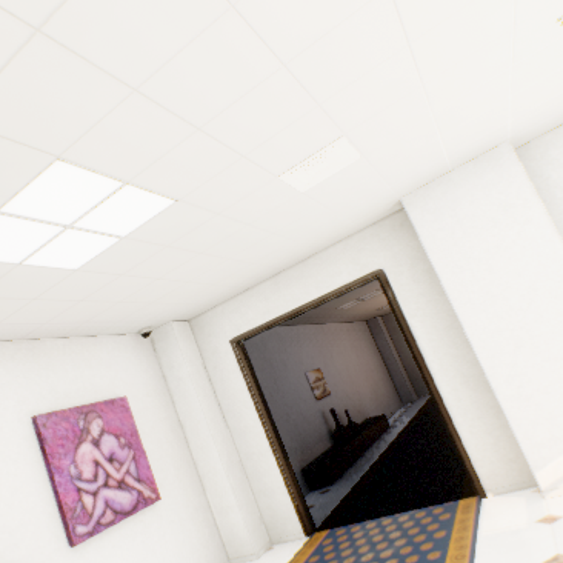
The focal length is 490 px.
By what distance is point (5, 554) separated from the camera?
132 inches

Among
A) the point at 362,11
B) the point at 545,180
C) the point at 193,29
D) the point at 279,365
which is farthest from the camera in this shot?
the point at 279,365

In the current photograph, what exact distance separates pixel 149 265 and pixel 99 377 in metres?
1.83

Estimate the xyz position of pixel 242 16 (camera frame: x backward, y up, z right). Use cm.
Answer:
(-198, 100, -17)

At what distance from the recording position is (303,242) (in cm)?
521

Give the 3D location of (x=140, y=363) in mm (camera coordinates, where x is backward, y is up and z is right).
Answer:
(-5804, -1022, -1746)

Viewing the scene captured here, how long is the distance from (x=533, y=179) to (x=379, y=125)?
95.0 inches

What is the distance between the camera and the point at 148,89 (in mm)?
2106

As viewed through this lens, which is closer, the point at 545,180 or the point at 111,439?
the point at 111,439

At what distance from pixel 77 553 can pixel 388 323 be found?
1488cm

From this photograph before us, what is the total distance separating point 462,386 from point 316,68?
3767 mm

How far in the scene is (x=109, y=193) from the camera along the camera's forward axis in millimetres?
2707

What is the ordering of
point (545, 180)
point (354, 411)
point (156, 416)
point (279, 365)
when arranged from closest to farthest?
1. point (545, 180)
2. point (156, 416)
3. point (279, 365)
4. point (354, 411)

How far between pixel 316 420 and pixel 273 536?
13.3ft

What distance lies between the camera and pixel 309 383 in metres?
10.3

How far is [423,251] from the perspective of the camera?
5.42m

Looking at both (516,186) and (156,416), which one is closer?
(516,186)

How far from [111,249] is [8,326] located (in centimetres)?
139

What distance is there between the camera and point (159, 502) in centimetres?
501

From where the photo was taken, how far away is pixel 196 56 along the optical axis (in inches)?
81.1

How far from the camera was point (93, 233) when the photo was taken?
10.0 ft

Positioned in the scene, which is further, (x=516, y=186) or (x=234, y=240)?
(x=516, y=186)

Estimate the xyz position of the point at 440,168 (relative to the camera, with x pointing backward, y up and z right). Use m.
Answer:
(-4.78, 0.98, 1.38)
